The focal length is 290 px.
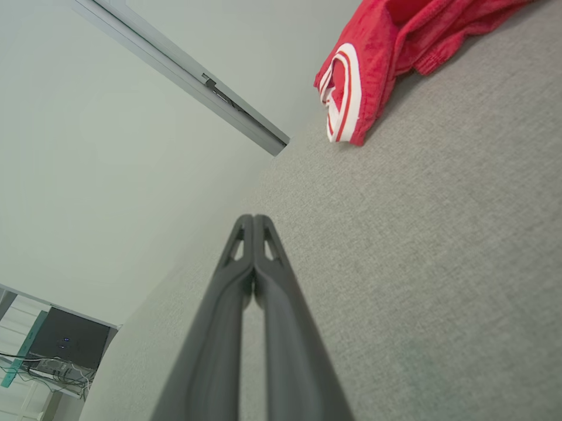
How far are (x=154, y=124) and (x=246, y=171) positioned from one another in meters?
0.26

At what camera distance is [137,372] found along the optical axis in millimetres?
394

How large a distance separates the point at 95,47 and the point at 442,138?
67.9cm

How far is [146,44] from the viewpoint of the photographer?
22.64 inches

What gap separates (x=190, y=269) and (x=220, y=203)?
0.40m

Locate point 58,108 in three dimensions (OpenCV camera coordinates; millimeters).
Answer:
(-522, -241, 622)

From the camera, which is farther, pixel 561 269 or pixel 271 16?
pixel 271 16

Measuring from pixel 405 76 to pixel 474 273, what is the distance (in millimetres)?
204

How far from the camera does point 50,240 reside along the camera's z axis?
0.86 m

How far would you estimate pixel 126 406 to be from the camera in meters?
0.36

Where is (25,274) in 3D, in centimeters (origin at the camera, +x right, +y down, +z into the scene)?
(-91.0, 23.0, 94.0)

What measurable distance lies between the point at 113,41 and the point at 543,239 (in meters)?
0.73

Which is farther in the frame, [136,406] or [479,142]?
[136,406]

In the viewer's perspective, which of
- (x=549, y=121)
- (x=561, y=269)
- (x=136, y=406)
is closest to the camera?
(x=561, y=269)

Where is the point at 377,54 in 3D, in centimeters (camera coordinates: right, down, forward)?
(8.0, -13.0, 24.1)

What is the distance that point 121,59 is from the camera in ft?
1.90

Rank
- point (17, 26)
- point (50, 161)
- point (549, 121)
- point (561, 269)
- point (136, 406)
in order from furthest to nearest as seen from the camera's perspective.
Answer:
point (50, 161), point (17, 26), point (136, 406), point (549, 121), point (561, 269)

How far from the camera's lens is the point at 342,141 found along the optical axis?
0.30 m

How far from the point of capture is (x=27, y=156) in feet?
2.24

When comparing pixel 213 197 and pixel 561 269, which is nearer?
pixel 561 269

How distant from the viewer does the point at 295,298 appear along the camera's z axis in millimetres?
67

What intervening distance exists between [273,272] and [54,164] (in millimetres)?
880

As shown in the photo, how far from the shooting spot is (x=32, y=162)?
694 mm
